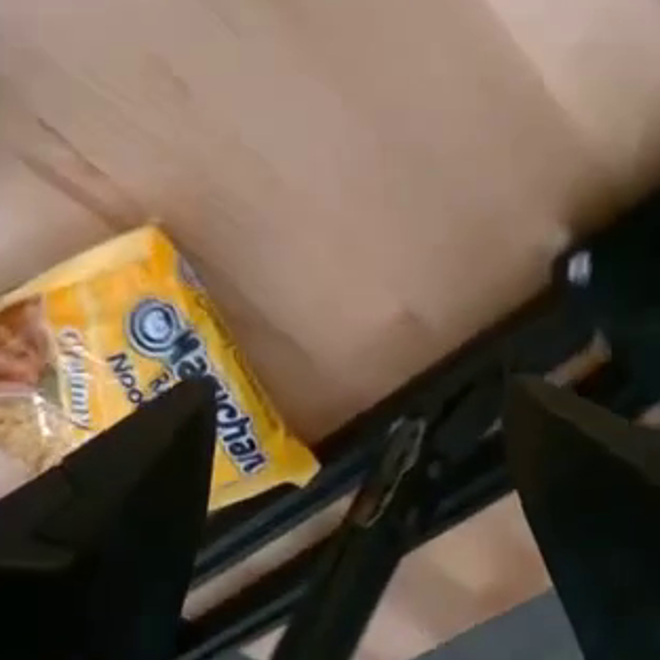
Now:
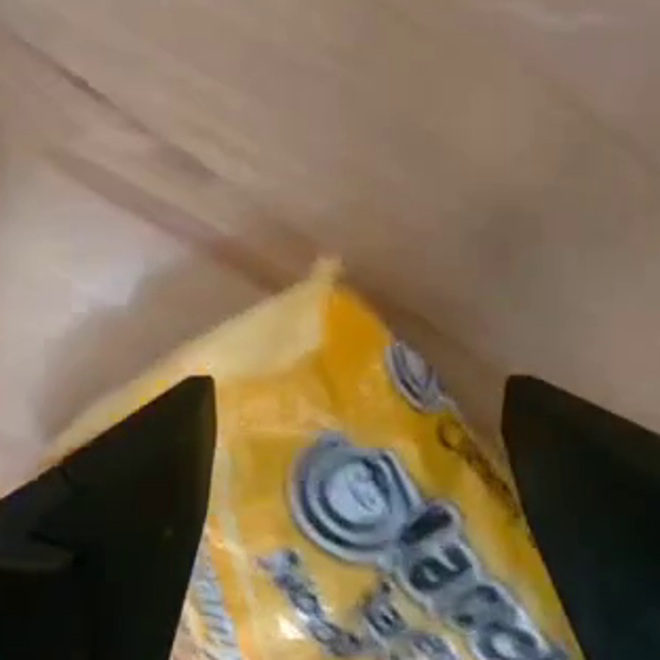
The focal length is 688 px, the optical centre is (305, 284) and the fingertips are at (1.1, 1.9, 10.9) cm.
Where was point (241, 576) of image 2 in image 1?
[96, 365]
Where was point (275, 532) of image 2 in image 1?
[115, 342]
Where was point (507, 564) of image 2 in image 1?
[224, 368]
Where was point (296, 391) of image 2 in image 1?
[133, 277]
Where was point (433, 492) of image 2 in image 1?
[192, 327]
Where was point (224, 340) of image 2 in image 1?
[99, 252]
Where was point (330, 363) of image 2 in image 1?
[151, 265]
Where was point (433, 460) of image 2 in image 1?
[193, 312]
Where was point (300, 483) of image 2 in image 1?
[131, 319]
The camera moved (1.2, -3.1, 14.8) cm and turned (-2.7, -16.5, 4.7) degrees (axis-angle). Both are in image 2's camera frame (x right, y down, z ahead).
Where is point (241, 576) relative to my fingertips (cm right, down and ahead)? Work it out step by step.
Match in image 1: (96, 365)
Lens distortion: small
With the camera's turn undone = (96, 365) rotated by (2.7, 16.5, -4.7) degrees = (306, 338)
Disparity in y = 338 − 576 = -238 px
Pixels from centre = 338 − 284 = 54 px
Depth = (focal length × move down − pixels from centre × move ahead) ÷ disparity = (688 × (-3.1) − 54 × 14.8) ÷ (-238) = (-2132.8 − 799.2) ÷ (-238) = -2932 ÷ (-238) = 12.3 cm
Right of the camera = (x − centre x) × depth ÷ focal length = (241 − 305) × 12.3 ÷ 688 = -1.1 cm
Down from the camera = (y − centre y) × depth ÷ focal length = (576 − 284) × 12.3 ÷ 688 = 5.2 cm
Offset = (right, down, depth) − fingertips = (-1.1, 5.2, 12.3) − (1.1, 1.9, 10.9) = (-2.2, 3.3, 1.4) cm
Would the fingertips close on that exact spot? no
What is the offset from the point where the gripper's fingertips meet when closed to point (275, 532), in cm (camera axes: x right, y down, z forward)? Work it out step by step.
Match in image 1: (115, 342)
Lens distortion: small
With the camera's turn undone = (115, 342) rotated by (2.7, 16.5, -4.7) degrees = (322, 315)
Disparity in y = 315 − 532 = -217 px
Pixels from centre = 315 − 284 = 31 px
Depth = (focal length × move down − pixels from centre × move ahead) ÷ disparity = (688 × (-3.1) − 31 × 14.8) ÷ (-217) = (-2132.8 − 458.8) ÷ (-217) = -2591.6 ÷ (-217) = 11.9 cm
Right of the camera = (x − centre x) × depth ÷ focal length = (275 − 305) × 11.9 ÷ 688 = -0.5 cm
Down from the camera = (y − centre y) × depth ÷ focal length = (532 − 284) × 11.9 ÷ 688 = 4.3 cm
Offset = (right, down, depth) − fingertips = (-0.5, 4.3, 11.9) − (1.1, 1.9, 10.9) = (-1.6, 2.4, 1.0) cm
Would the fingertips close on that exact spot? no
